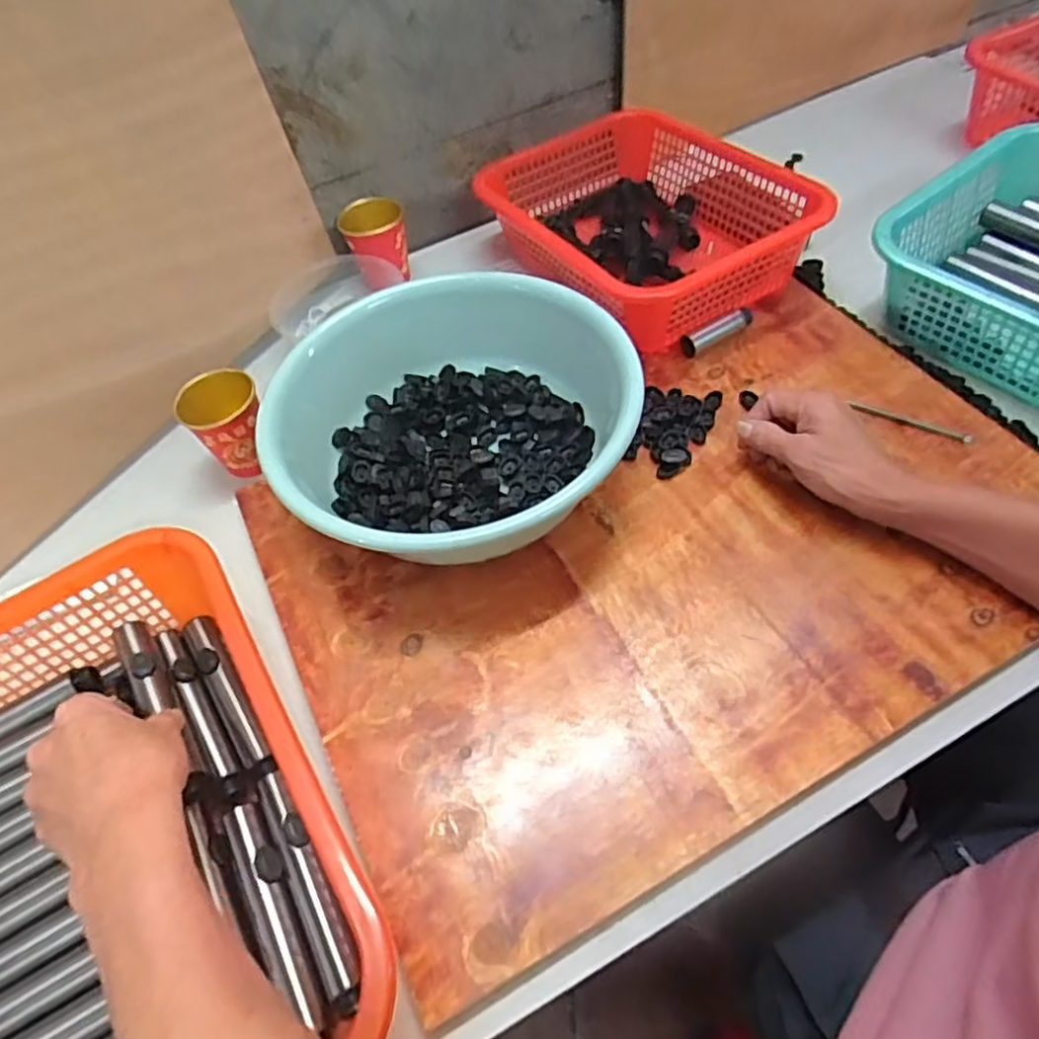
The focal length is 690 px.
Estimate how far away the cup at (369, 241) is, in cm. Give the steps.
Opposite edges: (378, 196), (378, 288)
Actual span ≈ 10.5 cm
Apparent span = 288 - 196 = 92 px
Depth = focal length * actual span / apparent span = 690 * 10.5 / 92 = 78.8 cm
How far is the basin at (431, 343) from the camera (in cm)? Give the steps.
Opposite edges: (256, 420), (641, 420)
Actual span ≈ 32.5 cm
Apparent span = 641 - 256 = 385 px
Depth = focal length * actual span / apparent span = 690 * 32.5 / 385 = 58.2 cm
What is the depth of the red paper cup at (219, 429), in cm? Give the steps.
Opposite edges: (235, 369), (236, 477)
Actual span ≈ 10.2 cm
Apparent span = sqrt((236 - 235)^2 + (477 - 369)^2) = 108 px
Depth = focal length * actual span / apparent span = 690 * 10.2 / 108 = 65.2 cm
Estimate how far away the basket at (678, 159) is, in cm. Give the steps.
Opposite edges: (472, 181), (837, 208)
Actual span ≈ 39.3 cm
Apparent span = sqrt((837 - 472)^2 + (208 - 181)^2) = 366 px
Depth = focal length * actual span / apparent span = 690 * 39.3 / 366 = 74.1 cm
